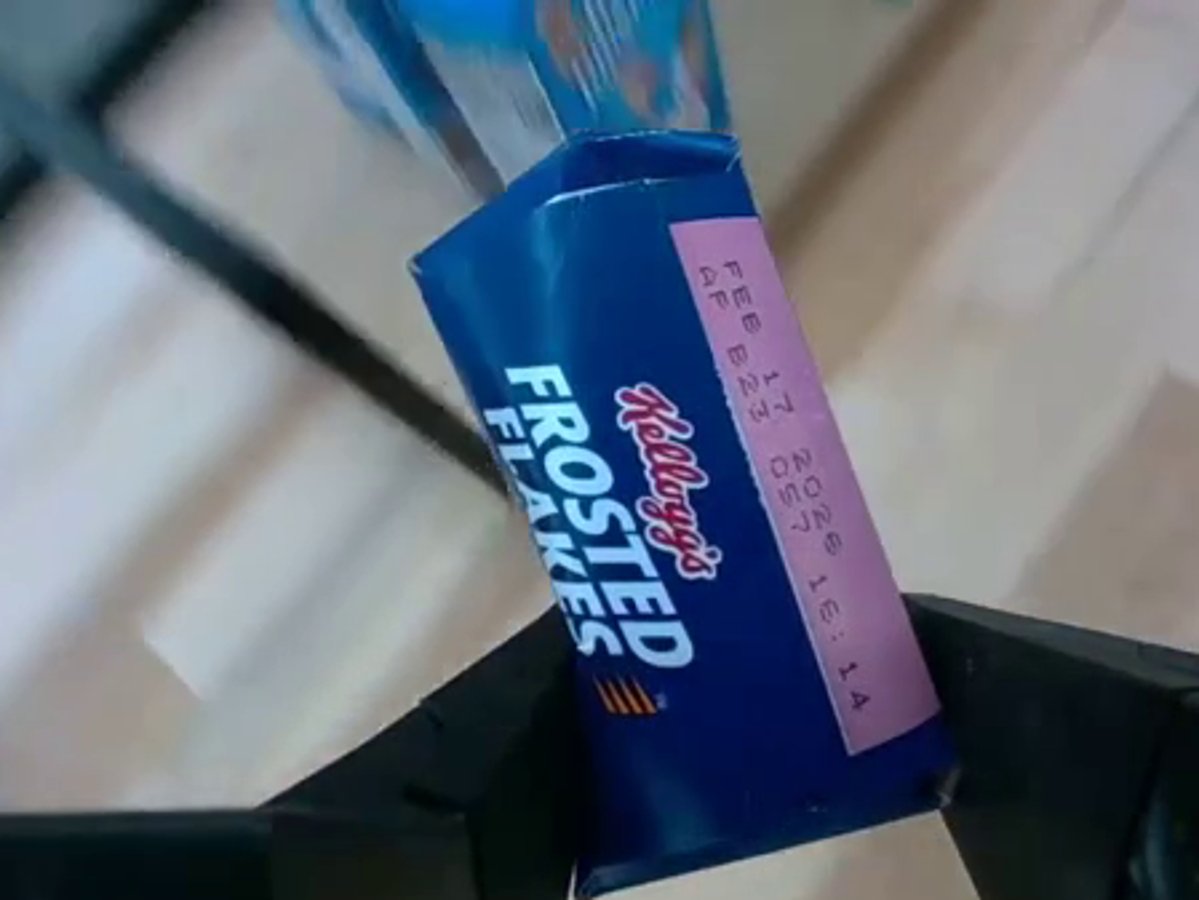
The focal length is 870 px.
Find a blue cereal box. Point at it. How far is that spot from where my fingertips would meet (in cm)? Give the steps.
Where the fingertips would meet: pixel (745, 640), depth ≈ 11.0 cm
Blue cereal box: pixel (599, 284), depth ≈ 8.6 cm
Ahead = object depth - fingertip depth = 8.6 - 11.0 = -2.4 cm
Right of the fingertips ≈ -1.7 cm
Down from the fingertips ≈ -3.9 cm
Total distance = √(ahead² + right² + down²) = √((-2.4)² + (-1.7)² + (-3.9)²) = 4.9 cm
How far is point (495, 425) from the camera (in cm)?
9.0
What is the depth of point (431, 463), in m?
0.327
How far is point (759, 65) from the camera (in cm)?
35.1
